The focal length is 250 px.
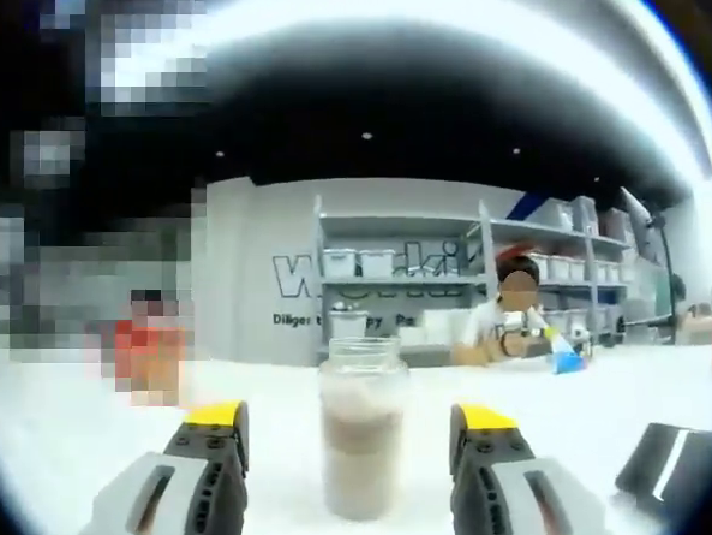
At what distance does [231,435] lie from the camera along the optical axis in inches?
2.76

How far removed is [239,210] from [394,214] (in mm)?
1698

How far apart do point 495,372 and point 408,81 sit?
6.698ft

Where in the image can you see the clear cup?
[362, 427]

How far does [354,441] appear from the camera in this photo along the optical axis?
0.522 ft

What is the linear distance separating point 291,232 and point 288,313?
0.880 meters

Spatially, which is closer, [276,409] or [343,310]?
[276,409]

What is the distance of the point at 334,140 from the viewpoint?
230.1cm

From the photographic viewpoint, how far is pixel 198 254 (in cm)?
249.9

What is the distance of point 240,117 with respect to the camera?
186.3 centimetres

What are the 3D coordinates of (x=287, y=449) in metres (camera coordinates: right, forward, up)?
(-0.093, 0.273, -0.246)

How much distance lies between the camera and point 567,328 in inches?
81.56

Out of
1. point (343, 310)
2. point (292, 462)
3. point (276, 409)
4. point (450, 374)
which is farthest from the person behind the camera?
point (343, 310)

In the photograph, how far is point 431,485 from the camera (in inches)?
7.37

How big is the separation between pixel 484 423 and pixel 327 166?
2.898 metres

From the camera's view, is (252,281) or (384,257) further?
(252,281)

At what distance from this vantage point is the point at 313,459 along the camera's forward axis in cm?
25.1

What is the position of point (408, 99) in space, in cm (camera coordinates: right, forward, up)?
(45.1, 178.7, 143.8)
